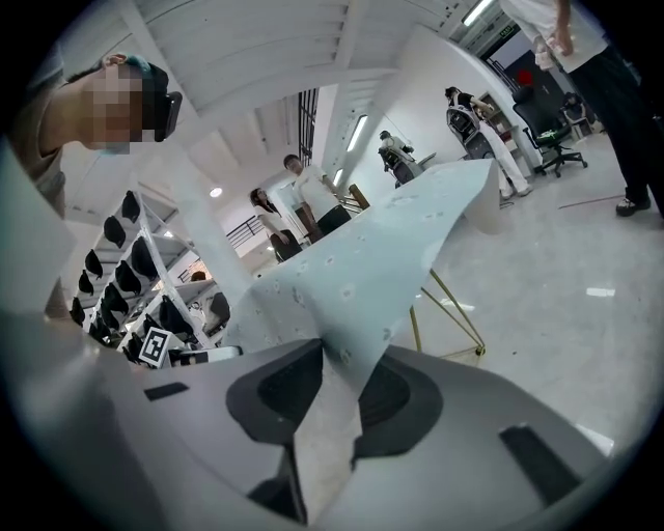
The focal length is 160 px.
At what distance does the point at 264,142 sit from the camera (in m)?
5.634

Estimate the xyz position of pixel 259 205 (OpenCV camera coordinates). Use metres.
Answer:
(-1.045, -0.783, 1.914)

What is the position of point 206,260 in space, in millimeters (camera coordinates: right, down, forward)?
(-1118, -29, 1119)

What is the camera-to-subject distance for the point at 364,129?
337.4cm

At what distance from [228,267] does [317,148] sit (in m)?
3.807

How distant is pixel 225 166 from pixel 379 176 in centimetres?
643.8

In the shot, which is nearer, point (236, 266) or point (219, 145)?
point (236, 266)

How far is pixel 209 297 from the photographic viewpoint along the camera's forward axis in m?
1.924

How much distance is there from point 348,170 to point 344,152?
899 millimetres

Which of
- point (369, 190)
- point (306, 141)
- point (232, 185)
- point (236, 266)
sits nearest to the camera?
point (236, 266)

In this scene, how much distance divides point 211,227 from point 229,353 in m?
1.423

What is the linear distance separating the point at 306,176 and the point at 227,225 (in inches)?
263.45

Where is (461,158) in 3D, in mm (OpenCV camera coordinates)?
(2147, -1852, 2009)

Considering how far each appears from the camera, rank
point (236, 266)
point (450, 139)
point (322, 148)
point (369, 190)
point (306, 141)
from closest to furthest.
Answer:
point (236, 266)
point (450, 139)
point (322, 148)
point (306, 141)
point (369, 190)

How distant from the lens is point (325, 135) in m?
2.862

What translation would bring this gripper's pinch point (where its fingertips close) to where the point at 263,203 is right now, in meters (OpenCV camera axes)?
(-1.008, -0.874, 1.835)

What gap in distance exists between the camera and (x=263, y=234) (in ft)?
23.137

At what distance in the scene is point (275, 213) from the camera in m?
1.964

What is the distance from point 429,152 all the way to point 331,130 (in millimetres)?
2049

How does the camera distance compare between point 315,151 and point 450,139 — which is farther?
point 315,151

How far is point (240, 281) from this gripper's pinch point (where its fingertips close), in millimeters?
1372

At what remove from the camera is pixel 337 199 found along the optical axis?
74.93 inches

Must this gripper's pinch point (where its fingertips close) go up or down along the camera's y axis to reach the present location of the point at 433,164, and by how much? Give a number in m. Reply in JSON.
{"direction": "up", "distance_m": 1.834}

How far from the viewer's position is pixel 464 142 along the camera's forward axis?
1729mm

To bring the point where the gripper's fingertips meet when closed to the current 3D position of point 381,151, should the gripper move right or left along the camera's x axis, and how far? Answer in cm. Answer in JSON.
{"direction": "right", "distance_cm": 75.8}

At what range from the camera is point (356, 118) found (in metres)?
2.943

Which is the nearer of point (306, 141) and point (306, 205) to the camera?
point (306, 205)
